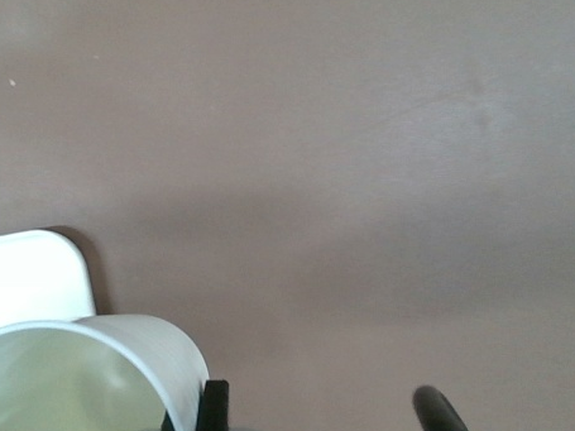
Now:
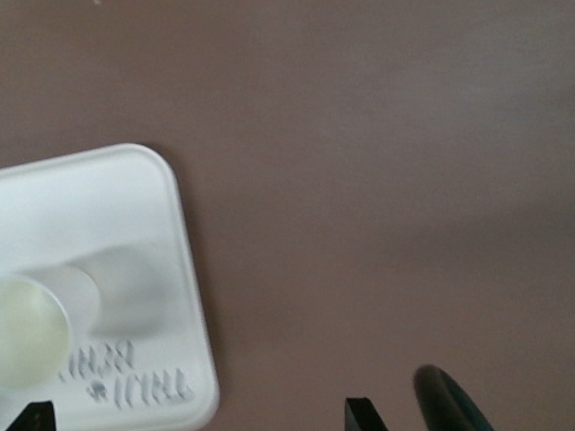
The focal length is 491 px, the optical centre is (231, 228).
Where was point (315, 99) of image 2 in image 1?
[229, 187]
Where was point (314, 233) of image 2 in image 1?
[228, 326]
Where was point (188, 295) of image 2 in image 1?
hidden
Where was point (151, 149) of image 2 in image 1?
[61, 235]
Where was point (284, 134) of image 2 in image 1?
[198, 223]
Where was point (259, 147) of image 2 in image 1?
[172, 235]
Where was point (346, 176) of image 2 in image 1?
[262, 268]
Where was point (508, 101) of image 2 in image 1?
[434, 195]
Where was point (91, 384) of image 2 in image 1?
out of view
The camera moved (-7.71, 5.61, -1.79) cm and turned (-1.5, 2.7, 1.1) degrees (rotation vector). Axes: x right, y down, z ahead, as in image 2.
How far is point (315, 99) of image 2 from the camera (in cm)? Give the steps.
Match in image 1: (229, 187)
Lens distortion: small
With the camera's turn undone = (229, 187) rotated by (1.5, -2.7, -1.1) degrees = (205, 174)
Shift in x = 205 - 315 = -110 px
Pixels from centre = 205 - 231 = -26 px
Depth = (focal length × move right - pixels from centre × move ahead) / shift = (491 × (-7.71) - (-26) × (-1.79)) / (-110) = (-3785.61 - 46.54) / (-110) = -3832.15 / (-110) = 34.8 cm
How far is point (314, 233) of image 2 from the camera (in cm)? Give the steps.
Match in image 1: (228, 326)
Lens distortion: small
With the camera's turn undone = (228, 326) rotated by (1.5, -2.7, -1.1) degrees = (207, 313)
Shift in x = 207 - 314 = -107 px
Pixels from centre = 207 - 231 = -24 px
Depth = (focal length × move right - pixels from centre × move ahead) / shift = (491 × (-7.71) - (-24) × (-1.79)) / (-107) = (-3785.61 - 42.96) / (-107) = -3828.57 / (-107) = 35.8 cm
